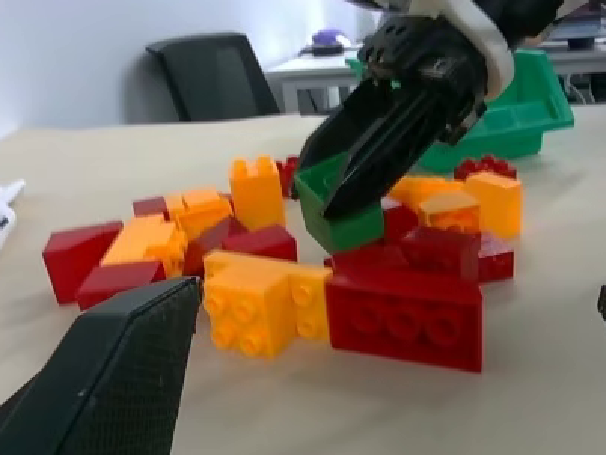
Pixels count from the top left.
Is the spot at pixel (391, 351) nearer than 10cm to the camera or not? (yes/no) no
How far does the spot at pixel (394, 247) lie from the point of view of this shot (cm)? 27.6cm
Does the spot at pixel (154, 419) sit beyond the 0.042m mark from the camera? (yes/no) yes
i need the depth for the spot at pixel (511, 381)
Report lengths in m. 0.221m
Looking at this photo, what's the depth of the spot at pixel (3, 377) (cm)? 27.7cm
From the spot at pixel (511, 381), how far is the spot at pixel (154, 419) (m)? 0.177m
